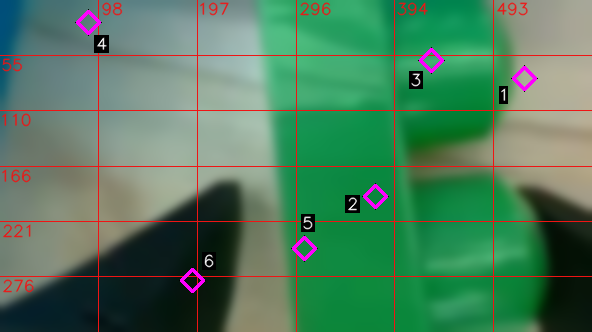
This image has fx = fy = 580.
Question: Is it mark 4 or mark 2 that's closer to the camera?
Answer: mark 2

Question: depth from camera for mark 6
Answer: approximately 3.2 inches

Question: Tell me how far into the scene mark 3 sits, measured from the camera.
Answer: approximately 3.4 inches

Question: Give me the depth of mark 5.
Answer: approximately 3.2 inches

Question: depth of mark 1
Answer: approximately 3.9 inches

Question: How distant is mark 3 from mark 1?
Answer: approximately 0.9 inches

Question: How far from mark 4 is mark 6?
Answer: approximately 2.3 inches

